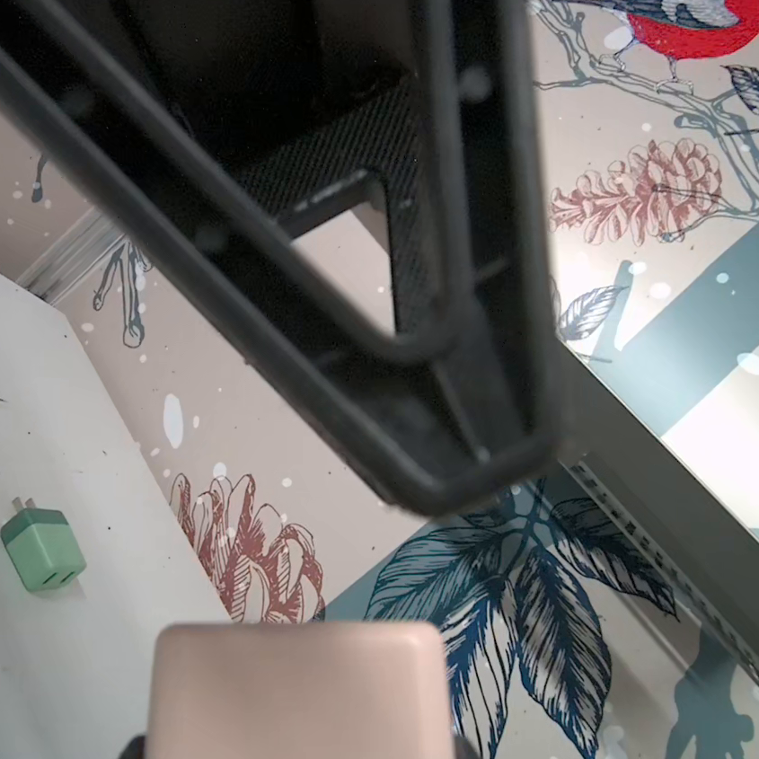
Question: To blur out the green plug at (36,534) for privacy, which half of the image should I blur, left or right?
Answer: left

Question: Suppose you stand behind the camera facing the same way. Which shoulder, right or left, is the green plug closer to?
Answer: left

